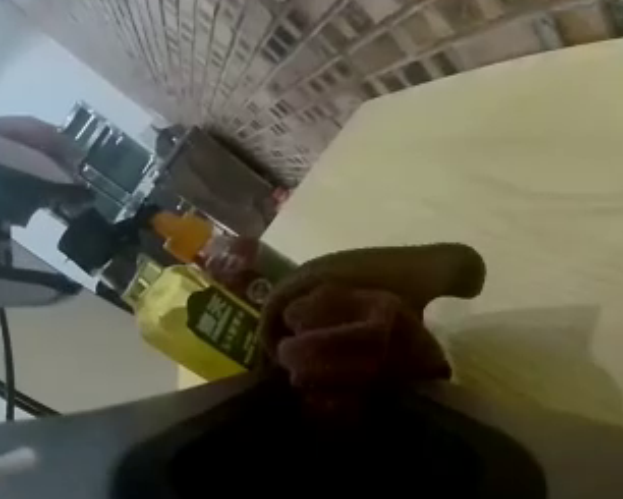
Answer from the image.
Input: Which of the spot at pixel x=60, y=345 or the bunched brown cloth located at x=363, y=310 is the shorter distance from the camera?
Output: The bunched brown cloth located at x=363, y=310
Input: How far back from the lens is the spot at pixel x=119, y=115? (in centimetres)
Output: About 427.5 cm
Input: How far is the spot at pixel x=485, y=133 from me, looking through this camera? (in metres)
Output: About 0.242 m
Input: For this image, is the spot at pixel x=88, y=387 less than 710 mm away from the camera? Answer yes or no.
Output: No
